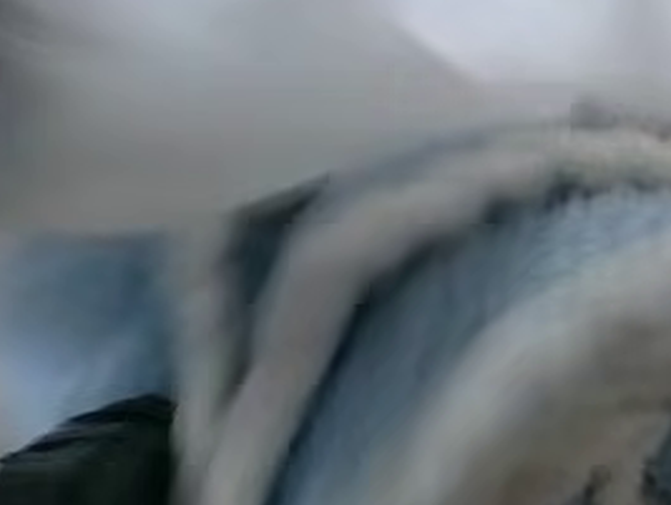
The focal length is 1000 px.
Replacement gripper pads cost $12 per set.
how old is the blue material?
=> Can't tell from a photo
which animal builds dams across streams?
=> Beavers build dams across streams.
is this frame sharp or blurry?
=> Blurry, nothing is crisp
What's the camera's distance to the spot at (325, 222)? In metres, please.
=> ~0.080 m
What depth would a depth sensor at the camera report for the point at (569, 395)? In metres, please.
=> ~0.077 m
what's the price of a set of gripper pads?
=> A set of gripper pads costs $12.
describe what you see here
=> A blurry close-up of what looks like blue and off-white fabric in curved bands, with a pale grey area above and a dark shape at the lower left.
